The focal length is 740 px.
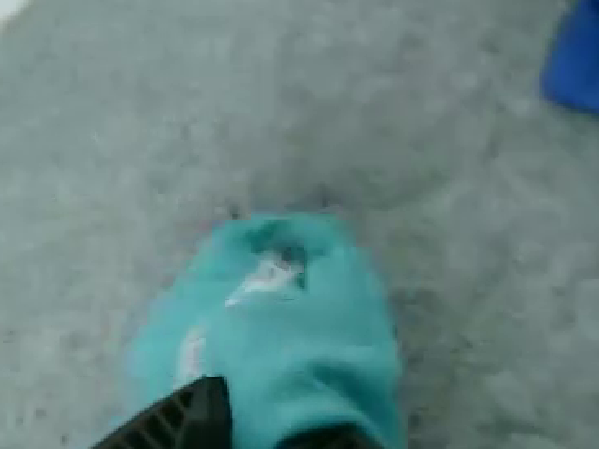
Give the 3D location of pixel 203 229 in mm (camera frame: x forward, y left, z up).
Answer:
(338, 44, -2)

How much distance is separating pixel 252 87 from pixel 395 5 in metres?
0.079

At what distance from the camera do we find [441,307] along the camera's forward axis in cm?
30.0

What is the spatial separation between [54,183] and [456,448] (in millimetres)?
227

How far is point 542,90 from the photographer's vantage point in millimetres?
329

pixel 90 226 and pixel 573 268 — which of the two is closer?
pixel 573 268

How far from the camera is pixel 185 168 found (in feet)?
1.155

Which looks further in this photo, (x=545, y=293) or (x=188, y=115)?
(x=188, y=115)

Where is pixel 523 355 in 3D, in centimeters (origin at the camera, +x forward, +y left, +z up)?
(28.6, -8.7, -5.1)

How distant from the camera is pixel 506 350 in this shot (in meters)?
0.288

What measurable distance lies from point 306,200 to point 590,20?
0.139 m

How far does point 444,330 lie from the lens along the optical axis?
11.67 inches

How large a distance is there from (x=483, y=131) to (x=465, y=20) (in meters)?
0.059

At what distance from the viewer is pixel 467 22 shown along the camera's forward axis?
1.152ft

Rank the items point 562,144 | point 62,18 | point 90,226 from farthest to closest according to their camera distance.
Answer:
1. point 62,18
2. point 90,226
3. point 562,144

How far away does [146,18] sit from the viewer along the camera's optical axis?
1.291 feet

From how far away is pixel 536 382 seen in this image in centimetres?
28.2
